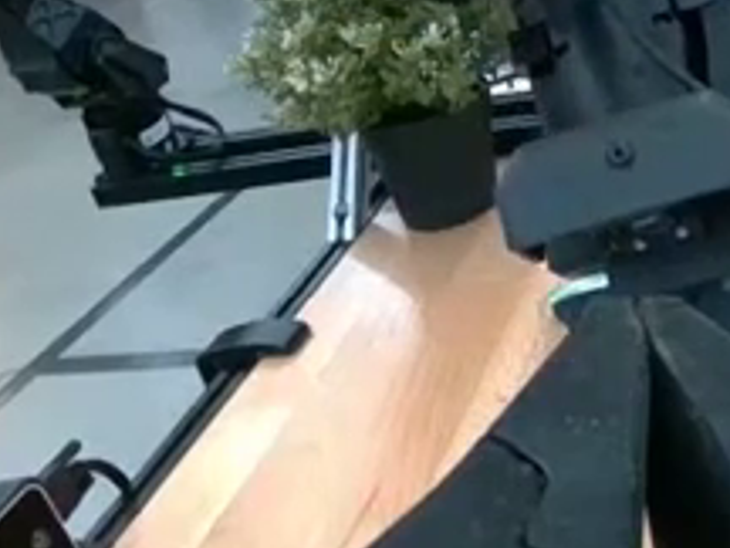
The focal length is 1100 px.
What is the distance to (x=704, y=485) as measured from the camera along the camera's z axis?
7.6 centimetres

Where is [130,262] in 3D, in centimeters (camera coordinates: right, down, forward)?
(-64.7, -4.3, 322.4)

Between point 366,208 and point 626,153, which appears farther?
point 366,208

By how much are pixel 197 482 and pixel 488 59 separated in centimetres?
27.5

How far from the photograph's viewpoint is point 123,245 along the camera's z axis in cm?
338.2

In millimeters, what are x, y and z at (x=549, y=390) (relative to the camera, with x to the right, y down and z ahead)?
(14, 9, 81)

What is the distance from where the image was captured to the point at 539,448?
2.83 inches

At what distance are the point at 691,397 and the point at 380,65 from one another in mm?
527

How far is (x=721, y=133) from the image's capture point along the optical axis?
8.57 inches

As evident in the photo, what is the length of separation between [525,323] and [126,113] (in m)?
0.450

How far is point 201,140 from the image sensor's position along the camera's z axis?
2.992 ft

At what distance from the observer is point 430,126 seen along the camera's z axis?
0.643 metres

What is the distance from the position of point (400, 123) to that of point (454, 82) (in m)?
0.057

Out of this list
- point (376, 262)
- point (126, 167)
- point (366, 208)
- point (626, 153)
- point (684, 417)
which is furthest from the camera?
point (126, 167)

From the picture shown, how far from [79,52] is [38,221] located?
120.99 inches

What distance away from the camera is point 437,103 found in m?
0.612

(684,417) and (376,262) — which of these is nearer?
(684,417)

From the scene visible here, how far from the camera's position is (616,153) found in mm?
223

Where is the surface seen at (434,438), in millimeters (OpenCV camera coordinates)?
(33, 72, 495)

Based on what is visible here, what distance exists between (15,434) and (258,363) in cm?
202.3

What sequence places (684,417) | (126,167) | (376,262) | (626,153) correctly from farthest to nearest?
1. (126,167)
2. (376,262)
3. (626,153)
4. (684,417)

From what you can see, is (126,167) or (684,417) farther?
(126,167)

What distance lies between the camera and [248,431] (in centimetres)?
55.2
